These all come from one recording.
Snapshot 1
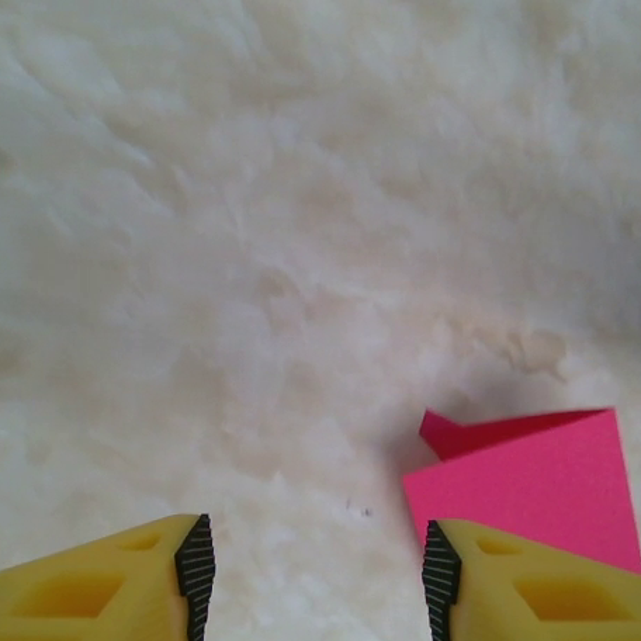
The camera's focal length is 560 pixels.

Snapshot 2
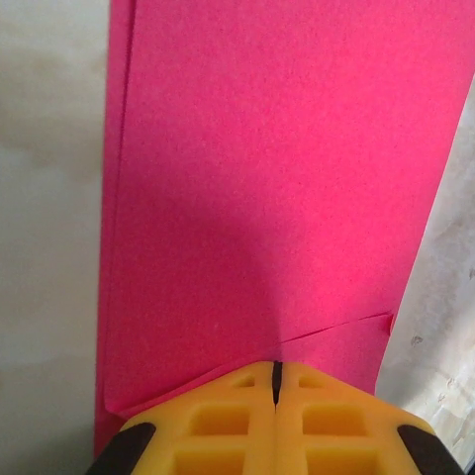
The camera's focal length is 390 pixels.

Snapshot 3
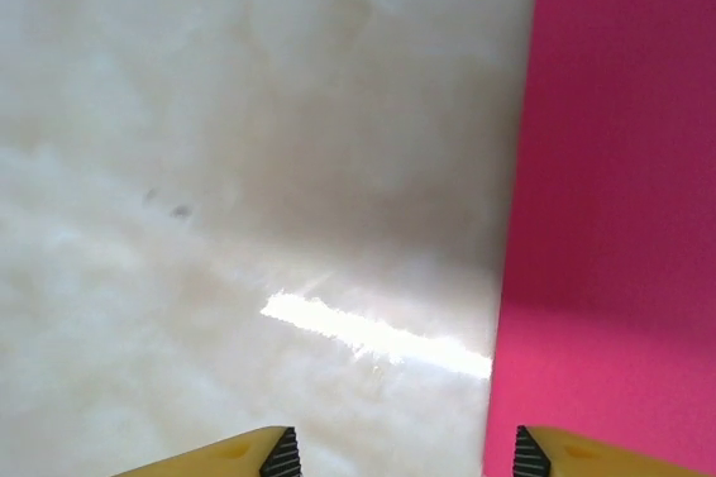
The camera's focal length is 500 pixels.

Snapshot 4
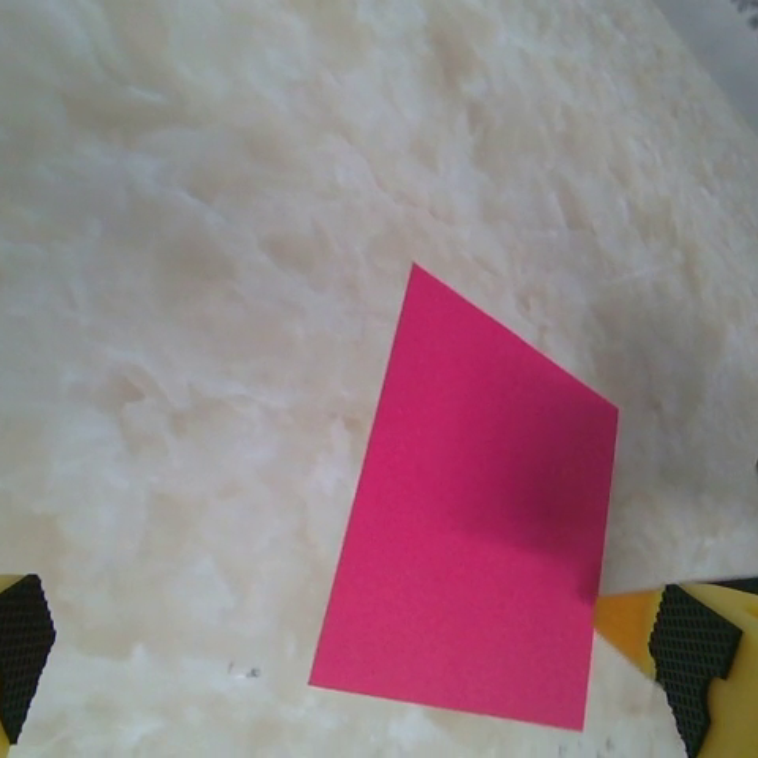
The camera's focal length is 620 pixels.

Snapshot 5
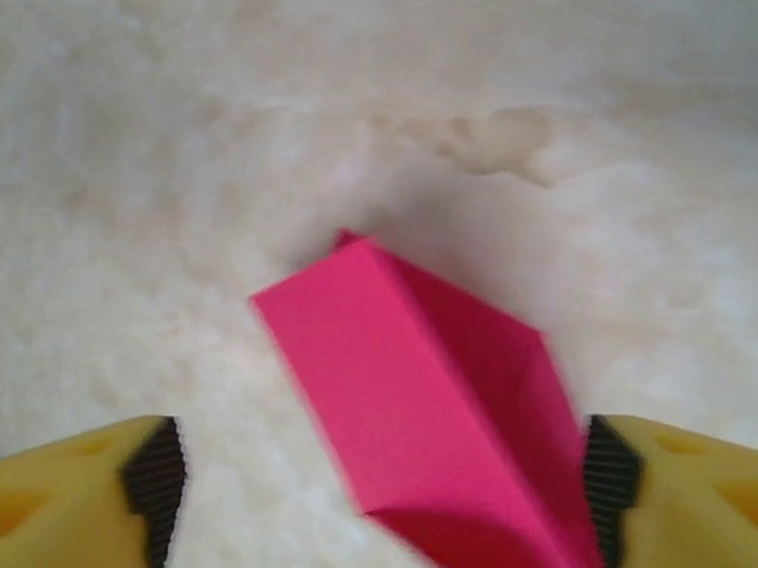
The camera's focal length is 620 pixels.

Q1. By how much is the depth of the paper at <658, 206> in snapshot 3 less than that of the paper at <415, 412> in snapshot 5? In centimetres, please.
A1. 7.2 centimetres

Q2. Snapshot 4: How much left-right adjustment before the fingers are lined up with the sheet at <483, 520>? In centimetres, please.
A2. right by 6.6 centimetres

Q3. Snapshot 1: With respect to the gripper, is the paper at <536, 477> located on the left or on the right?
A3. right

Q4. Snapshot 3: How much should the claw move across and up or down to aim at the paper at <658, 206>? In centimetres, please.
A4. right by 6.1 centimetres, up by 3.2 centimetres

